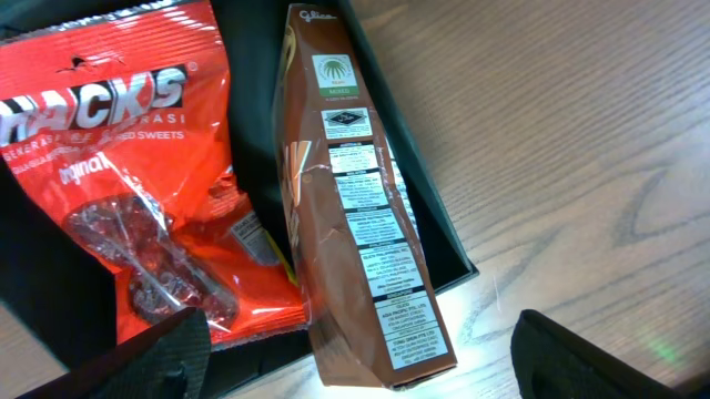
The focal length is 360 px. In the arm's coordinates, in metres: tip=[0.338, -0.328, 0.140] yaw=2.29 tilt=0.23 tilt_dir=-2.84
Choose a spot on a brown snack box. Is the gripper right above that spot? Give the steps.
Brown snack box: pixel (355, 223)
Going straight down, the gripper lands at: (348, 290)
Error right in the picture ≈ 0.004 m
Error up in the picture ≈ 0.018 m
Picture right, in the arm's axes = (cos(yaw), sin(yaw)) = (cos(2.29), sin(2.29)) = (-0.659, 0.752)
Picture up, in the arm's axes = (-sin(yaw), cos(yaw)) = (-0.752, -0.659)
Move = error right × picture right + error up × picture up = 0.004 × (-0.659, 0.752) + 0.018 × (-0.752, -0.659) = (-0.016, -0.009) m
Target = tip + move = (0.338, -0.328) + (-0.016, -0.009) = (0.322, -0.337) m
Length of the move = √((-0.016)² + (-0.009)²) = 0.018 m
Lined up (within 0.02 m)? 0.018 < 0.02, so yes
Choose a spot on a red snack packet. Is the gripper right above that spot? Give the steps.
Red snack packet: pixel (112, 166)
Going straight down, the gripper lands at: (348, 290)
Error right in the picture ≈ -0.092 m
Error up in the picture ≈ 0.033 m
Picture right, in the arm's axes = (cos(yaw), sin(yaw)) = (cos(2.29), sin(2.29)) = (-0.659, 0.752)
Picture up, in the arm's axes = (-sin(yaw), cos(yaw)) = (-0.752, -0.659)
Move = error right × picture right + error up × picture up = -0.092 × (-0.659, 0.752) + 0.033 × (-0.752, -0.659) = (0.036, -0.091) m
Target = tip + move = (0.338, -0.328) + (0.036, -0.091) = (0.374, -0.419) m
Length of the move = √(0.036² + (-0.091)²) = 0.098 m
Lined up (within 0.02 m)? 0.098 ≥ 0.02, so no
